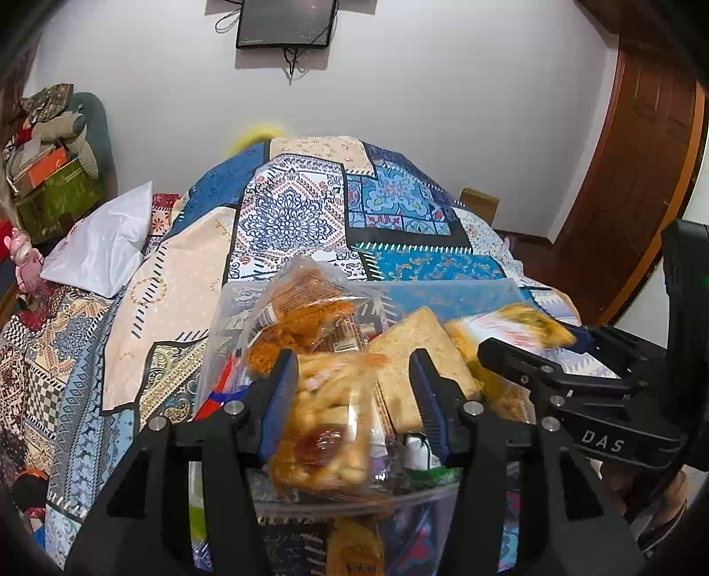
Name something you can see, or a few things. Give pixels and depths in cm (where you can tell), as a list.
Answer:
- white pillow (102, 244)
- wooden door (643, 155)
- chip packet (527, 326): 16.3 cm
- beige cracker pack (425, 329): 17.6 cm
- orange snack bag (306, 310): 15.4 cm

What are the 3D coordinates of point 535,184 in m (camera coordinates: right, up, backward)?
(1.221, 0.694, -1.461)

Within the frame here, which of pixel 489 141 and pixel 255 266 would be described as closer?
pixel 255 266

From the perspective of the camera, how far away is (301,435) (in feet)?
0.380

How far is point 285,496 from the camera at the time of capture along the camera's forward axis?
0.103 meters

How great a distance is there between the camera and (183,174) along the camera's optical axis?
1.108 meters

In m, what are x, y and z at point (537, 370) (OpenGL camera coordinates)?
(0.087, -0.040, -0.105)

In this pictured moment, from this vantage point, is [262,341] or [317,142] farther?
[317,142]

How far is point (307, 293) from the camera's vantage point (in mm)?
158

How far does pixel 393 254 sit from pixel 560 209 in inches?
82.17

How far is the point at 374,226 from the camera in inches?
16.90

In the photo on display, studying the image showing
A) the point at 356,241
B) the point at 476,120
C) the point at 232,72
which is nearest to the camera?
the point at 356,241

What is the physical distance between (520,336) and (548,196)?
79.28 inches

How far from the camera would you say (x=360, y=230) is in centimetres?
42.2

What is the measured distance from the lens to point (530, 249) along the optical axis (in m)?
1.784

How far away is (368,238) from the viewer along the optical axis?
420 millimetres

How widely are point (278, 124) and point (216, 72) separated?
0.421 m

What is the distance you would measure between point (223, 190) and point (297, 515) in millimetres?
459
